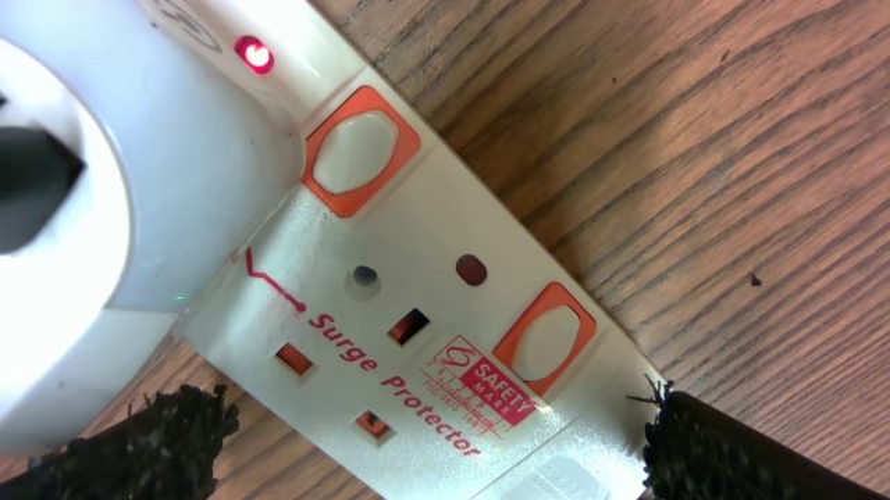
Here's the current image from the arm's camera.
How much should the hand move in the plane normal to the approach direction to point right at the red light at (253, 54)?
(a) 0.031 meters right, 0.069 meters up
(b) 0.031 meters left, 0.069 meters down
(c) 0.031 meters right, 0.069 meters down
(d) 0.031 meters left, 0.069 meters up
(d) 0.031 meters left, 0.069 meters up
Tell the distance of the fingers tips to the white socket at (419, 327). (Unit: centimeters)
2.0 centimeters
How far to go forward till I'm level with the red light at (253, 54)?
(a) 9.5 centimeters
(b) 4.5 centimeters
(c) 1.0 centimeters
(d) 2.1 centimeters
(c) 1.0 centimeters
